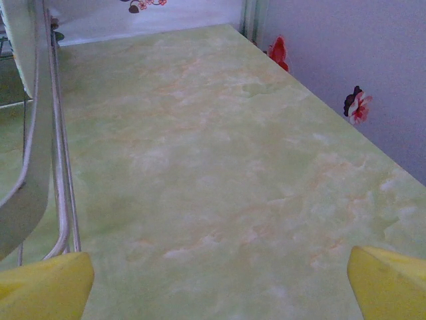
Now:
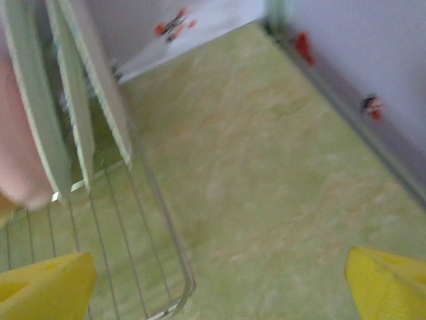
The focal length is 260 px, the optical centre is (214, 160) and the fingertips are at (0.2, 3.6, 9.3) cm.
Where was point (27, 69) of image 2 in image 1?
out of view
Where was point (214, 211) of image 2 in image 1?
[150, 183]
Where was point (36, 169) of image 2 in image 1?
out of view
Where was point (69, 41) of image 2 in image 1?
out of view
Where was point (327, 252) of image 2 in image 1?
[325, 251]
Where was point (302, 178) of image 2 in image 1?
[282, 155]
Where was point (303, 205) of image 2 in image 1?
[286, 185]
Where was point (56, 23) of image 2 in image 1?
out of view
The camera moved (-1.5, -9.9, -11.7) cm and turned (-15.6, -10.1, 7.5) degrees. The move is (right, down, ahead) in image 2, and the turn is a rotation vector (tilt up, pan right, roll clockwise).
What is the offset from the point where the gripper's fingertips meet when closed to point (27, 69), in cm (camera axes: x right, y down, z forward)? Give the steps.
Match in image 1: out of view, so can't triangulate
Depth: about 19.2 cm
Right of the camera: about -14.0 cm
Down from the camera: about -6.8 cm
From the fingertips = (right, down, depth) - fingertips = (-14.0, -6.8, 19.2) - (0.2, 3.6, 9.3) = (-14.2, -10.4, 9.9) cm
Between the fingers? no
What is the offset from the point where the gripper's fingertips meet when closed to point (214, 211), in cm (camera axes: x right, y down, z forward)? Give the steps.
Match in image 1: (150, 183)
Lens distortion: small
With the camera's turn undone = (150, 183) rotated by (15.6, 10.1, -7.5) degrees = (196, 117)
Shift in y = 117 - 211 = -94 px
Pixels from centre = 117 - 160 = -43 px
Depth = (focal length * move down - pixels from centre * move ahead) / shift = (260 * (-9.9) - (-43) * (-11.7)) / (-94) = (-2574 - 503.1) / (-94) = -3077.1 / (-94) = 32.7 cm
Right of the camera = (x - centre x) * depth / focal length = (214 - 214) * 32.7 / 260 = 0.0 cm
Down from the camera = (y - centre y) * depth / focal length = (211 - 160) * 32.7 / 260 = 6.4 cm
From the fingertips = (right, down, depth) - fingertips = (0.0, 6.4, 32.7) - (0.2, 3.6, 9.3) = (-0.2, 2.8, 23.4) cm
Between the fingers? no
